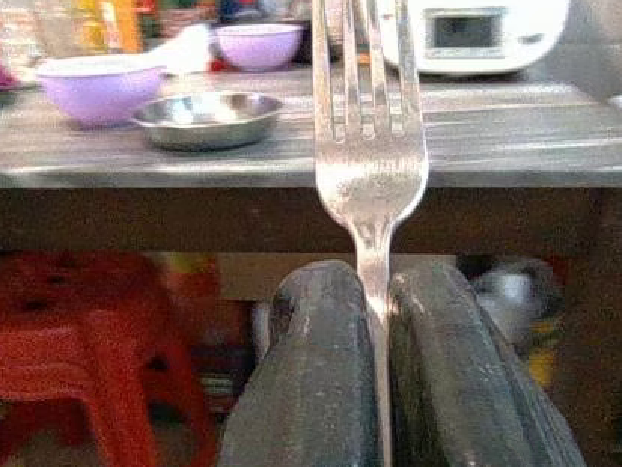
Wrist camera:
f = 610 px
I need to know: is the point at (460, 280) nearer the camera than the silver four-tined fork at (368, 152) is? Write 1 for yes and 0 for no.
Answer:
1
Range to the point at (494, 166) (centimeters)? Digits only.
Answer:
53.2
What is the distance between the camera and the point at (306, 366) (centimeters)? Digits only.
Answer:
6.8
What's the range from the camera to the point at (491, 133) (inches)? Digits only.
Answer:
25.0
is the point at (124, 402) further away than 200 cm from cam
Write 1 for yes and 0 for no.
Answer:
0
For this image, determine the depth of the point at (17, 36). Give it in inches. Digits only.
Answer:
41.7
